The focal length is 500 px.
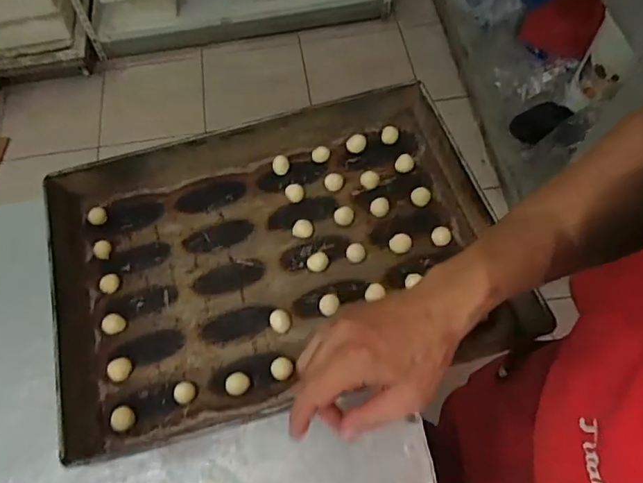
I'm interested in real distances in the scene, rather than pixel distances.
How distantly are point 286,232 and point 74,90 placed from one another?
1.52m

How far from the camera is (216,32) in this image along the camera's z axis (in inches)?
75.48

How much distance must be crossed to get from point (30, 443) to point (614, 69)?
1.73 meters

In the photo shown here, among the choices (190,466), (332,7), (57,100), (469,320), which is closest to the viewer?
(469,320)

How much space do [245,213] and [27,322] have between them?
0.30 m

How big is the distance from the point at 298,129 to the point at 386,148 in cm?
12.4

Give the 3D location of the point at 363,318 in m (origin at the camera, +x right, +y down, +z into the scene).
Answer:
(0.031, 0.058, 0.382)

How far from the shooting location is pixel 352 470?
1.691ft

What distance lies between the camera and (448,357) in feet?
1.26

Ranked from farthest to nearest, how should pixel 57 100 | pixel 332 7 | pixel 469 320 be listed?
pixel 332 7 → pixel 57 100 → pixel 469 320

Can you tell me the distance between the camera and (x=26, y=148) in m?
1.73

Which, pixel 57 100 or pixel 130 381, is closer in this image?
pixel 130 381

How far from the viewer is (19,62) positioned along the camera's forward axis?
71.55 inches

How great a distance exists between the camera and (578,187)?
0.42m

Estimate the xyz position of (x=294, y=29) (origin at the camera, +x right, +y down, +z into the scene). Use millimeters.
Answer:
(-111, -831, 2001)

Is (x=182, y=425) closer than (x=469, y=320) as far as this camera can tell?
No

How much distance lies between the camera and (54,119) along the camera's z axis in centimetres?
173.7

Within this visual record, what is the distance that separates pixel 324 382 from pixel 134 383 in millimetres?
274

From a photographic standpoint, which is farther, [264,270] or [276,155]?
[276,155]

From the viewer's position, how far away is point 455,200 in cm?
65.1

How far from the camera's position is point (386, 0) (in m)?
2.01

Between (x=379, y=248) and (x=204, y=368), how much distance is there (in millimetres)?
252

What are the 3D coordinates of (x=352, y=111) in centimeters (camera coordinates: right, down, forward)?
(3.9, -17.0, 67.3)
